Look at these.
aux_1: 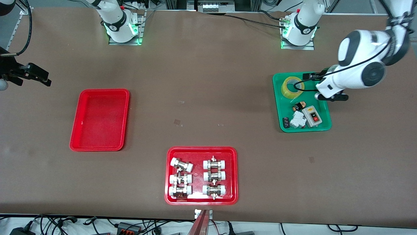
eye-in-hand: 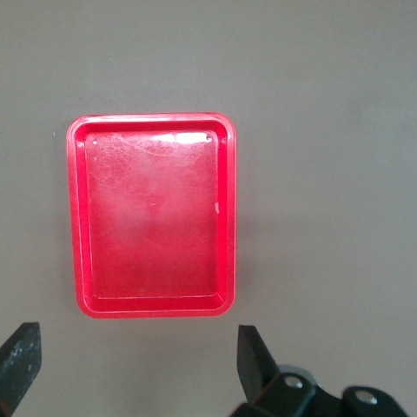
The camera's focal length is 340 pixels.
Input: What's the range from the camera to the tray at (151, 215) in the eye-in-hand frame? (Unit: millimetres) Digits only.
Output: 569
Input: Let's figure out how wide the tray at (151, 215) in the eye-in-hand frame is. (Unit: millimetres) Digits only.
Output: 266
